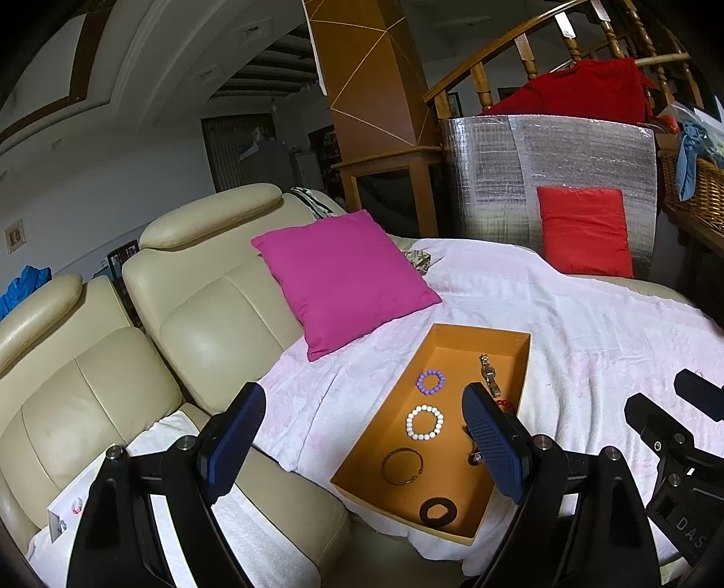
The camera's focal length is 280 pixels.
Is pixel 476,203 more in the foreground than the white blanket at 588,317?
nope
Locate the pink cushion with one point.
344,281
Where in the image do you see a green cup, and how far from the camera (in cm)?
This photo doesn't show any green cup.
